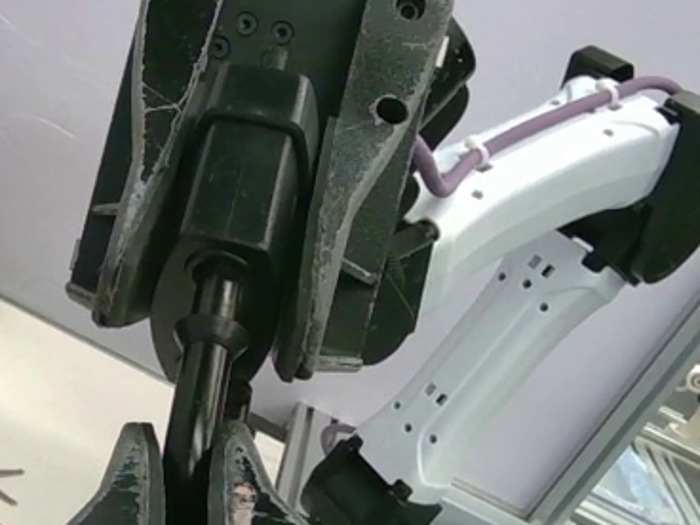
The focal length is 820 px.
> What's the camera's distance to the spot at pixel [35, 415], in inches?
25.9 in.
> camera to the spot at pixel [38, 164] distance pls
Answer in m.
0.832 m.
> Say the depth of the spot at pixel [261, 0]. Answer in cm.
20.9 cm.
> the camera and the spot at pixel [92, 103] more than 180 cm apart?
No.
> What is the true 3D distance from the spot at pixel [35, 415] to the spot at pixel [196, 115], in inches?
21.9 in.
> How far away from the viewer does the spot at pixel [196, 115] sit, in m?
0.179 m.
